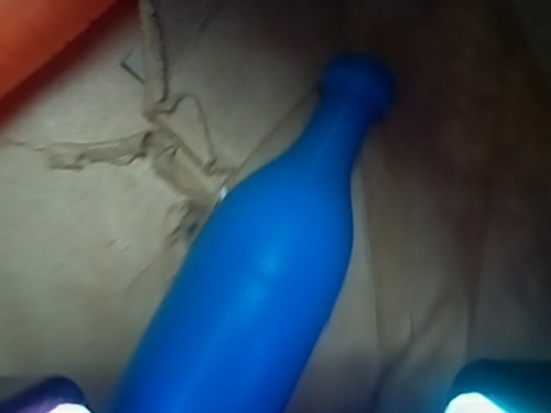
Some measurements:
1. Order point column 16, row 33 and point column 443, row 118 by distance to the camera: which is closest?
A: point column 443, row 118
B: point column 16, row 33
B
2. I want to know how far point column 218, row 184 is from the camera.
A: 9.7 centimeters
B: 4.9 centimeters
A
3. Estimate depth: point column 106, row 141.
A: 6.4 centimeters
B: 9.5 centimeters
B
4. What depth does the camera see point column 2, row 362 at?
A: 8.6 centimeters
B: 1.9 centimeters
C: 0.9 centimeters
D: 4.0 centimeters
A
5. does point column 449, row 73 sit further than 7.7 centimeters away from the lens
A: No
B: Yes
B
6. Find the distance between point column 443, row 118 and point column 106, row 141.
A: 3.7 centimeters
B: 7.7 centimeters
B
